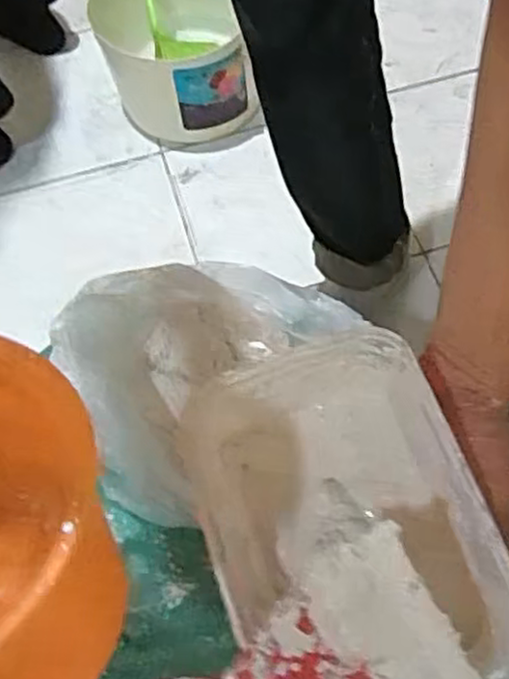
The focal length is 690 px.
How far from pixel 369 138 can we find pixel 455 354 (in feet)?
1.33

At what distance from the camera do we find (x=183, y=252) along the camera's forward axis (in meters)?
1.00

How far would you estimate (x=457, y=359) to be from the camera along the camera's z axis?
344mm

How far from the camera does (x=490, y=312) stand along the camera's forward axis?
0.34m

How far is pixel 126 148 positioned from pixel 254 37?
528 mm

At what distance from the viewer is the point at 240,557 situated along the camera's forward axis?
0.31 metres

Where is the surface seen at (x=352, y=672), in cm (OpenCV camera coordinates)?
(3.8, 12.9, 25.3)

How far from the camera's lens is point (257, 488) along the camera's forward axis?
34.8cm

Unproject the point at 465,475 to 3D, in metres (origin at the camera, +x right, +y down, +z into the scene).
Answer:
(0.096, 0.062, 0.298)

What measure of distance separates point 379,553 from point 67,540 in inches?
4.47

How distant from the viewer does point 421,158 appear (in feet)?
3.54

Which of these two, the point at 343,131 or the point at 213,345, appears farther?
the point at 343,131

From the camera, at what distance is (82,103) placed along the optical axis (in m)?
1.14

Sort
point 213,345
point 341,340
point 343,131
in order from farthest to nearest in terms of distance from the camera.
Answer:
point 343,131, point 213,345, point 341,340

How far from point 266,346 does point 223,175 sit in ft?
1.76

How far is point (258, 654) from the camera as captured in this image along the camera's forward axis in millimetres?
255

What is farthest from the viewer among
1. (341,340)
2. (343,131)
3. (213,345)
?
(343,131)

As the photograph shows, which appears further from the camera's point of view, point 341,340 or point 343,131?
point 343,131

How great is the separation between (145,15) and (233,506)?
0.90 metres

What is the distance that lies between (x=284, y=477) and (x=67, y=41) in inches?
40.47

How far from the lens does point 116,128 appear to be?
112.6 cm

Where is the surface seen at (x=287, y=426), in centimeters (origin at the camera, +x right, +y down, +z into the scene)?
(1.9, 4.8, 36.8)
